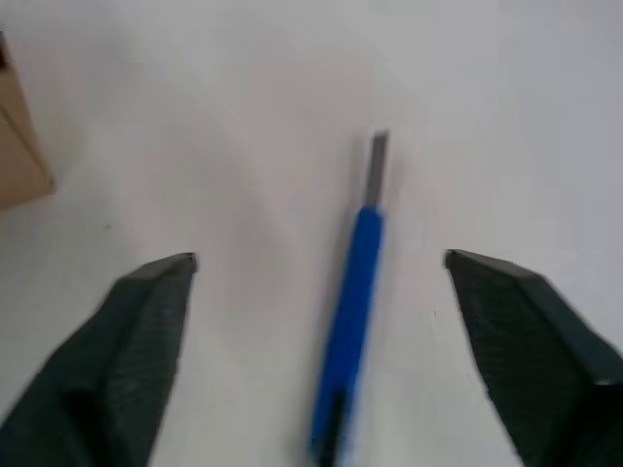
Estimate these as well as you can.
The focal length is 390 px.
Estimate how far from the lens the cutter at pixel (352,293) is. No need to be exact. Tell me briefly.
From the lens, the cutter at pixel (352,293) is about 156 mm away.
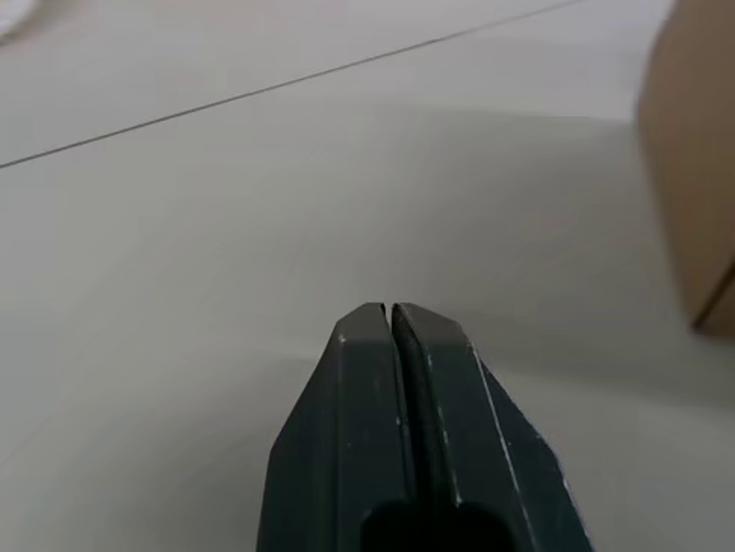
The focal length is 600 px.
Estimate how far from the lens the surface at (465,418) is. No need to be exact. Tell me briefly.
From the lens, the surface at (465,418) is about 65 mm away.
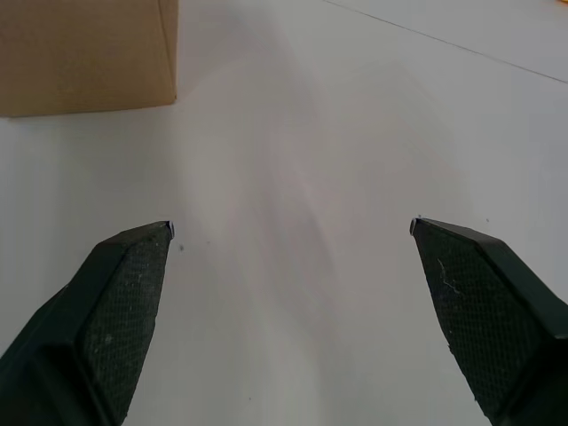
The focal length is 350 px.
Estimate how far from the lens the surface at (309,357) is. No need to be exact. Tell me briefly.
From the lens, the surface at (309,357) is about 134 mm away.
